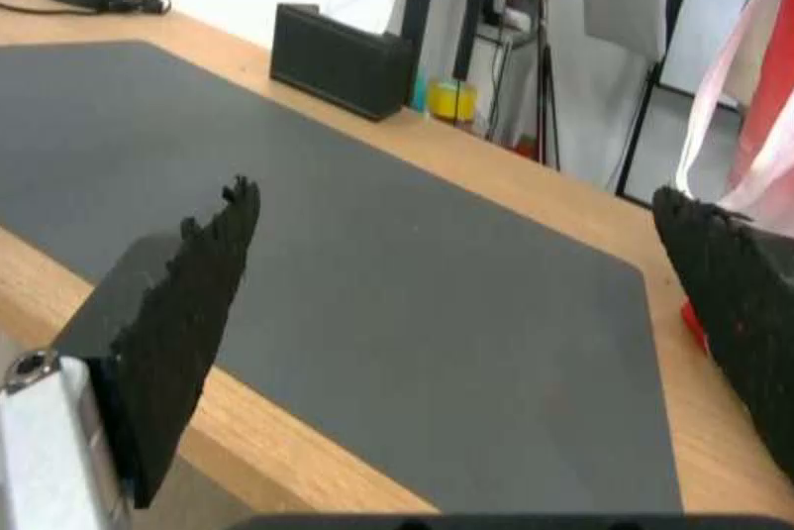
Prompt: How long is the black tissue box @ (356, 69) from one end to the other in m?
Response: 0.238 metres

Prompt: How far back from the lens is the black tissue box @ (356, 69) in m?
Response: 0.770 metres

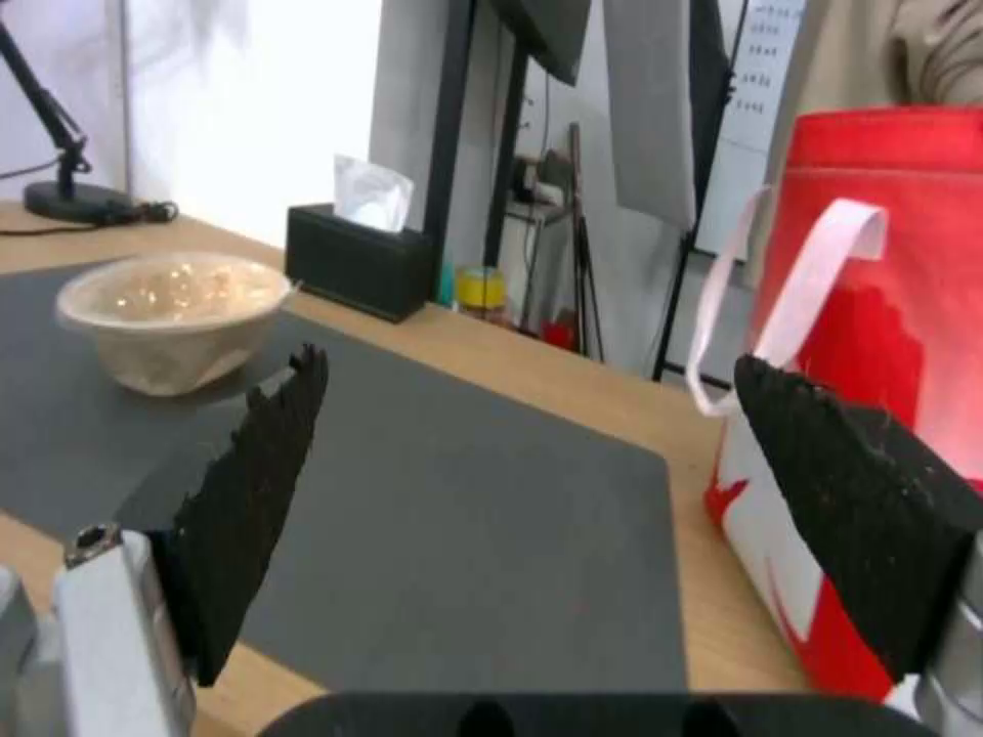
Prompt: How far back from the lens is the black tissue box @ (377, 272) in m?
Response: 0.769 metres

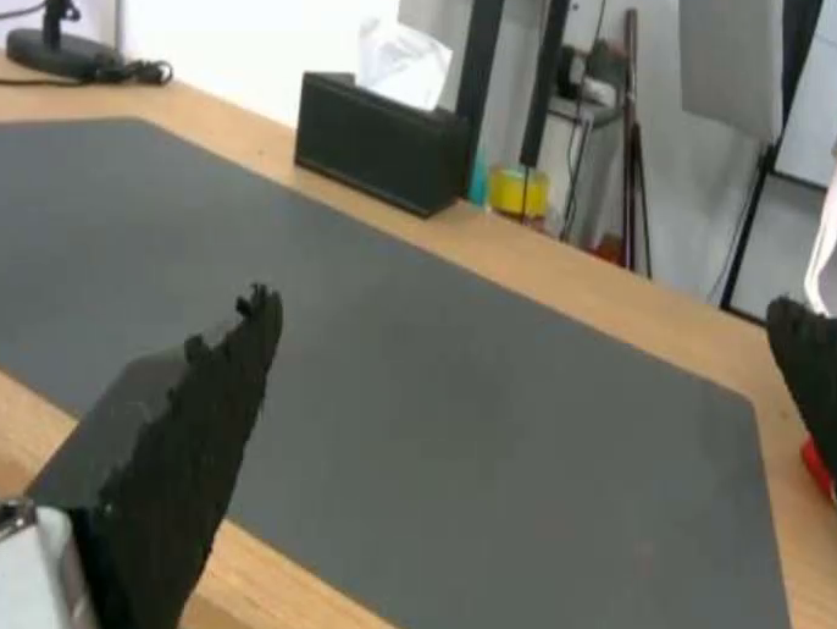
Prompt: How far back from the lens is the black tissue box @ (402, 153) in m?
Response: 0.769 metres

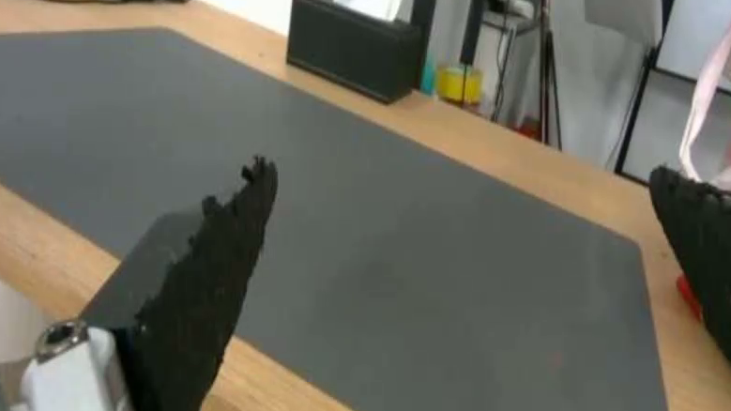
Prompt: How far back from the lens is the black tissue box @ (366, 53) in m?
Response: 0.771 metres

